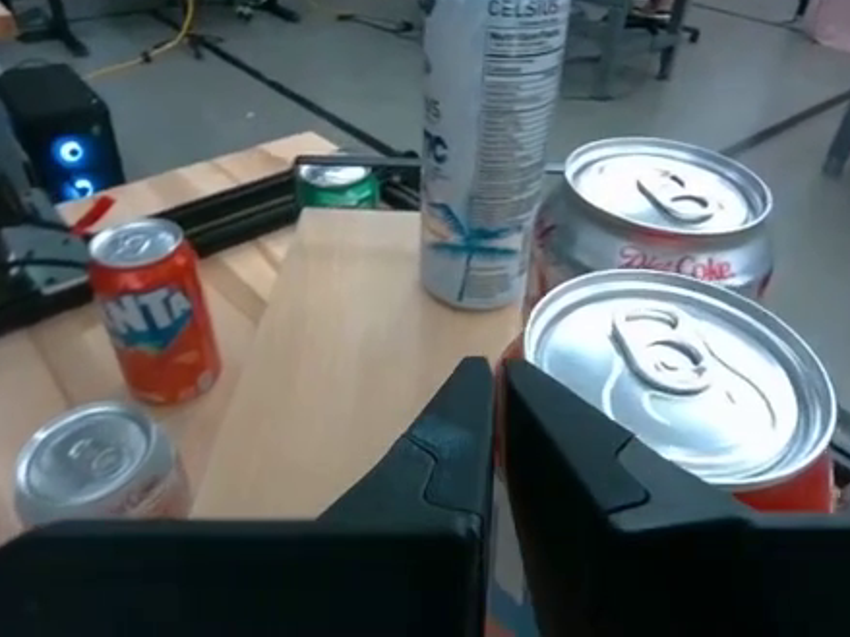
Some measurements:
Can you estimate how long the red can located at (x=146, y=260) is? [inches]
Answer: 4.9
